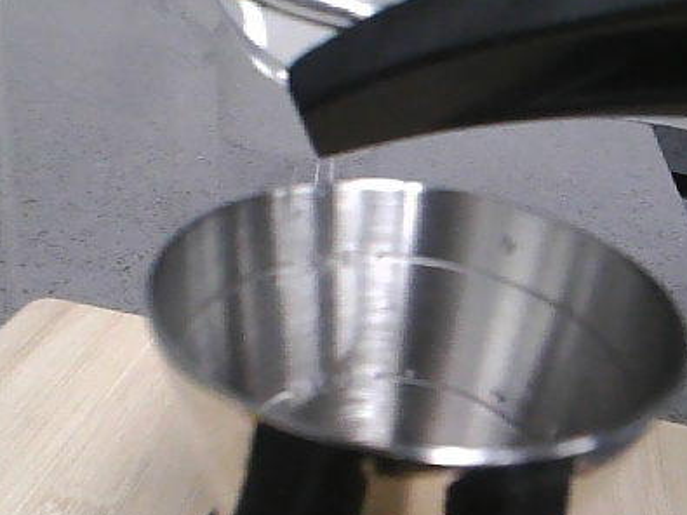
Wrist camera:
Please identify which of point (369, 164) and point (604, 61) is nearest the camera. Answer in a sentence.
Point (604, 61) is closer to the camera.
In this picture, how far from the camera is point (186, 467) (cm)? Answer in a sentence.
Its depth is about 26.2 cm.
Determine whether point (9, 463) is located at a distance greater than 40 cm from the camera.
No.
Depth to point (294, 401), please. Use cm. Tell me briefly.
9.8 cm, roughly.
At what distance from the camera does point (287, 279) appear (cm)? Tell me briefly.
Roughly 9.2 cm from the viewpoint.
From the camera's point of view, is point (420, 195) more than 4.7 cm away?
Yes.
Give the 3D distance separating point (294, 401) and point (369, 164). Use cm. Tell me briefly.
Just about 46.8 cm.
